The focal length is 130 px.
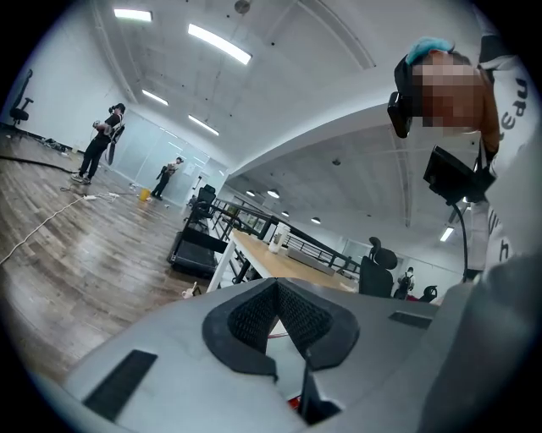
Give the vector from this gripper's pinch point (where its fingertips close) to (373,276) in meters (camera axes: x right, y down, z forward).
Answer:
(0.578, 0.310, 0.496)

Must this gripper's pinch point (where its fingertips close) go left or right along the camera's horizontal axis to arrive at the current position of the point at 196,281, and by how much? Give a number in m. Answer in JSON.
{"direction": "left", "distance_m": 0.840}

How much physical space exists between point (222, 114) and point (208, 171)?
2230 millimetres

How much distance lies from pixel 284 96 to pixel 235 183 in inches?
208.65

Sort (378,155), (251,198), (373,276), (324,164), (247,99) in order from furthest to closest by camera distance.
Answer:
1. (251,198)
2. (324,164)
3. (247,99)
4. (378,155)
5. (373,276)

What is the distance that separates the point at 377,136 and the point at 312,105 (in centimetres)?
148.8

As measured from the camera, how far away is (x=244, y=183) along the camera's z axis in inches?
275.41

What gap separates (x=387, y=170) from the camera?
2.473 m

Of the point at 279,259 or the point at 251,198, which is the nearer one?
the point at 279,259

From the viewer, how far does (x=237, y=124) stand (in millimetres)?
3831

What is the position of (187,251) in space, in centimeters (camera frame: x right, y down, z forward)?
(-99.3, 41.1, 128.0)

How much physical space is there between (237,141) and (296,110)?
126.70 inches

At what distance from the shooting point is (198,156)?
4.324m

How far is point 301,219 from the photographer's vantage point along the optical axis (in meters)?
6.632

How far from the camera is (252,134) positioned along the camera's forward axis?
4056mm

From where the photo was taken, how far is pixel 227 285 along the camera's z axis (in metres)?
1.271

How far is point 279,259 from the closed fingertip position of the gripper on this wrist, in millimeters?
627

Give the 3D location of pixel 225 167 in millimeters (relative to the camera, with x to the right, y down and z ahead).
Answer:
(-2084, -2112, 5117)

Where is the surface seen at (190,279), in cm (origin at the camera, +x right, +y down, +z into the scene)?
(-88.1, 67.6, 113.6)

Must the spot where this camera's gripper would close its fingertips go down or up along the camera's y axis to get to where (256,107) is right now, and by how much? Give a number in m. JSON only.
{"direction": "up", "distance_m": 3.001}

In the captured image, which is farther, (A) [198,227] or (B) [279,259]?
(A) [198,227]

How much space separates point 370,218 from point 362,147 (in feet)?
11.817

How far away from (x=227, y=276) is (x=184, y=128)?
18.410 feet

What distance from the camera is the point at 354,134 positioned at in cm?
224.0

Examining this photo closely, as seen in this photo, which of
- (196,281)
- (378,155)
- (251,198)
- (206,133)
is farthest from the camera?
(251,198)

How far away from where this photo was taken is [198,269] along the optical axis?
1168 mm
